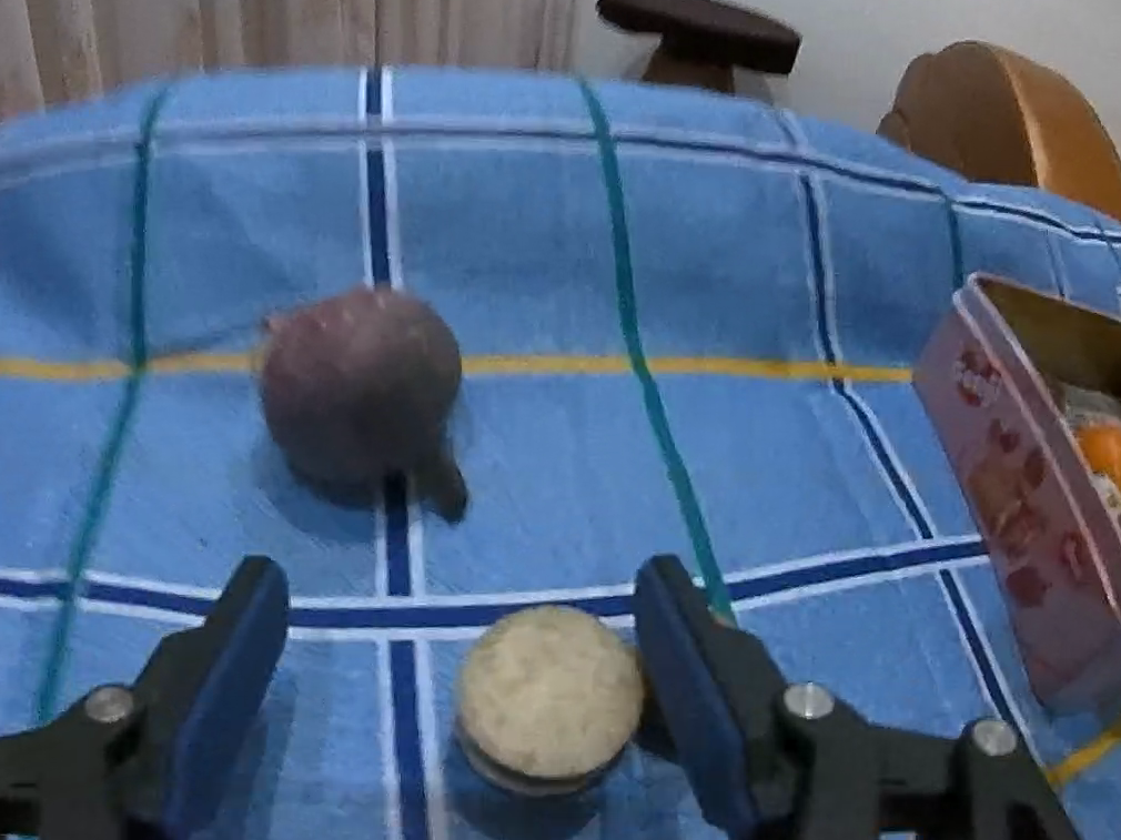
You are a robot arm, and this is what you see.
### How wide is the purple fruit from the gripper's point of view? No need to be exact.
2 inches

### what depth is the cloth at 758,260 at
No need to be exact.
9 inches

